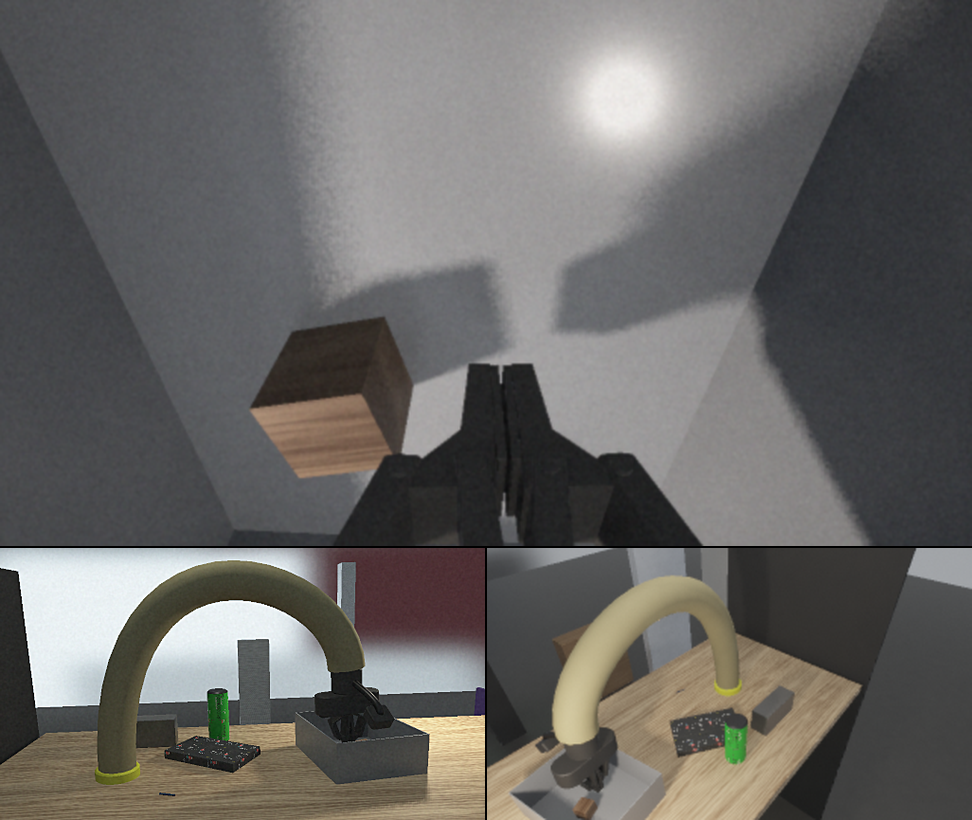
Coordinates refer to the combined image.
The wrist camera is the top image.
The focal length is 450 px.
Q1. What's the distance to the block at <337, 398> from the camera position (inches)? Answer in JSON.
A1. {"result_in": 5}

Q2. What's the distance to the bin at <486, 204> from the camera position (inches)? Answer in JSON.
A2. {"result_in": 5}

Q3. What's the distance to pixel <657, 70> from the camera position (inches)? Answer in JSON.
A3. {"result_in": 4}

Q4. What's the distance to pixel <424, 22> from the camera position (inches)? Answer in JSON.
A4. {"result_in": 4}

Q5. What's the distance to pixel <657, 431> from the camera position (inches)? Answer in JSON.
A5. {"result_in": 7}

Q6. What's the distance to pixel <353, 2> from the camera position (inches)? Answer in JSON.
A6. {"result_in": 4}

